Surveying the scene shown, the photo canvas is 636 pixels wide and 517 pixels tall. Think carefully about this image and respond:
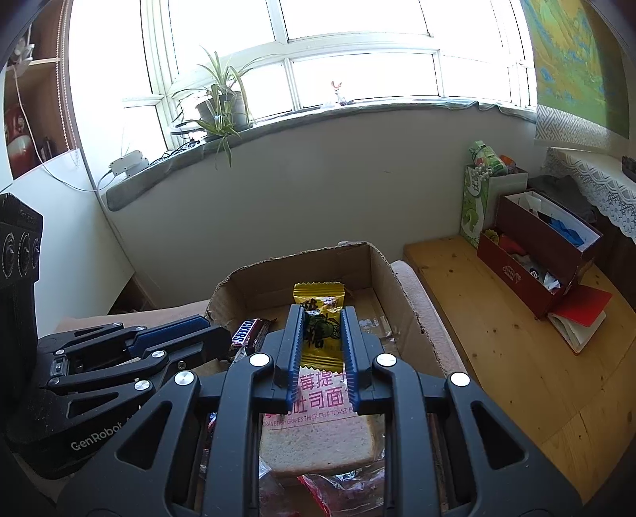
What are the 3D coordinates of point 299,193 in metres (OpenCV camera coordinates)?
(-0.054, -0.154, 0.641)

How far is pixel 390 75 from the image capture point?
107.6cm

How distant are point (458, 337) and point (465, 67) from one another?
1.58 metres

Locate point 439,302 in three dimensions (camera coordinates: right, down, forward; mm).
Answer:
(297, 127, 544)

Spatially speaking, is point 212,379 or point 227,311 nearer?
point 212,379

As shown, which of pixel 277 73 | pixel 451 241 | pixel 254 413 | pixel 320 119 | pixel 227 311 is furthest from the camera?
pixel 277 73

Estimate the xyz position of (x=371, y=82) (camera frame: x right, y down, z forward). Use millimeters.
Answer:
(284, -928, 1097)

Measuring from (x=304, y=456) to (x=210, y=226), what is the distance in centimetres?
66.1

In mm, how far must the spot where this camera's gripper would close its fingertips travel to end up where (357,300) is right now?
143

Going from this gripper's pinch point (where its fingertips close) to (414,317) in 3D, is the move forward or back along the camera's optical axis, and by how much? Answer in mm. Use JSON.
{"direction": "forward", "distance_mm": 35}

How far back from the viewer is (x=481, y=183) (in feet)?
1.83

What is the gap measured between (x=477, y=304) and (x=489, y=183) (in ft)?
1.06

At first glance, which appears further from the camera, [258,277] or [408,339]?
[258,277]

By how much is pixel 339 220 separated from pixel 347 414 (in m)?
0.60

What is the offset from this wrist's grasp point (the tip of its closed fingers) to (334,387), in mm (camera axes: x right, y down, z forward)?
(9, 54, 16)

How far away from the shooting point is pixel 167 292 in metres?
0.78

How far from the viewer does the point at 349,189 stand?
648 millimetres

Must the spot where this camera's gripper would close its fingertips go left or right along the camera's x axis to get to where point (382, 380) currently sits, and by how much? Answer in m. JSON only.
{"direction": "right", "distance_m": 0.021}

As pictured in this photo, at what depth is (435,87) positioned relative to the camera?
111.0cm

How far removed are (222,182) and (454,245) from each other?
2.378 feet

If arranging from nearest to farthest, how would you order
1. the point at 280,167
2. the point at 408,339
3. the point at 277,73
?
the point at 408,339 → the point at 280,167 → the point at 277,73

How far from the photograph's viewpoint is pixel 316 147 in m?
0.58

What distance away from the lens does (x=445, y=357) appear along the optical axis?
0.18 meters

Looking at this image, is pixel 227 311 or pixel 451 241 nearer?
pixel 227 311

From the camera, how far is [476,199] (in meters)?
0.61

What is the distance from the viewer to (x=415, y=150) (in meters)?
0.60

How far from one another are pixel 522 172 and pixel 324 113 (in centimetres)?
62.0
